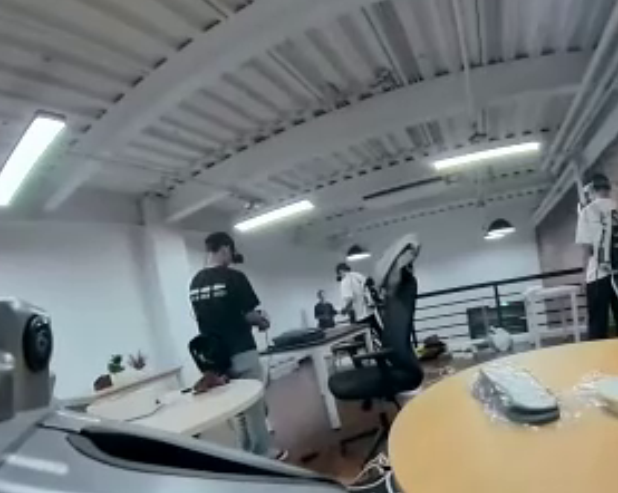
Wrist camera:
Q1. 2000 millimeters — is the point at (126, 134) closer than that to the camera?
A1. no

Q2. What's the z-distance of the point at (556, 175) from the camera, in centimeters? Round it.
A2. 478 centimeters

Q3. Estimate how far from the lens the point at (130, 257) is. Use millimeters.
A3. 4592 millimeters

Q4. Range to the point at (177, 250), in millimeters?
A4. 4986 millimeters

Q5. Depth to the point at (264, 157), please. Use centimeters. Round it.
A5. 411 centimeters

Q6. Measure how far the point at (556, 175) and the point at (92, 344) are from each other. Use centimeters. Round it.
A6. 701 centimeters

